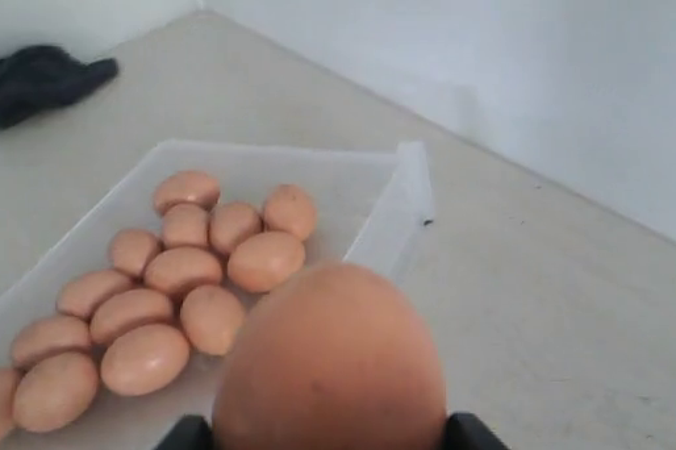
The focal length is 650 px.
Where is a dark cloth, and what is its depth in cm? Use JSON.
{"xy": [24, 82], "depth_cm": 77.7}
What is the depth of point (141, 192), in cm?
54.5
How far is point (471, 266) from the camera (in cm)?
46.9
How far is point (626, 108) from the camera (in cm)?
42.8
